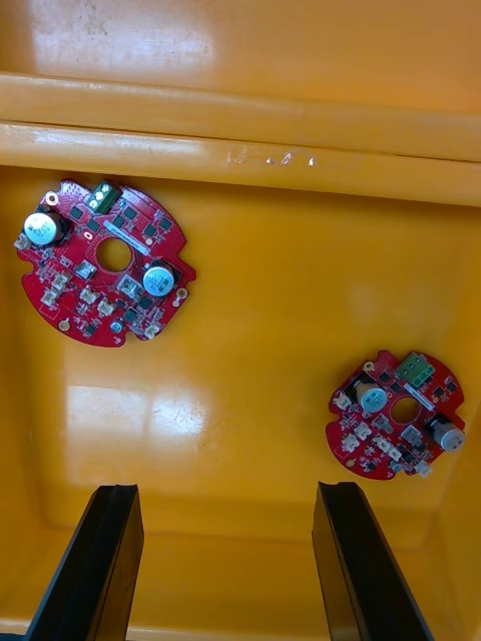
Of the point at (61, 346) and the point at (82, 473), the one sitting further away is the point at (82, 473).
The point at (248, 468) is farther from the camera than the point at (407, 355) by 3.6 cm.
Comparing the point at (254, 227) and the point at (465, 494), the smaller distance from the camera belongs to the point at (254, 227).
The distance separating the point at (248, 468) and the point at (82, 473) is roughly 12.0 cm.
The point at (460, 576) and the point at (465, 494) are 6.0 cm apart.
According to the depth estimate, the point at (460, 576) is 27.4 cm from the camera.
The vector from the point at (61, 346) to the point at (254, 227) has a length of 13.8 cm.
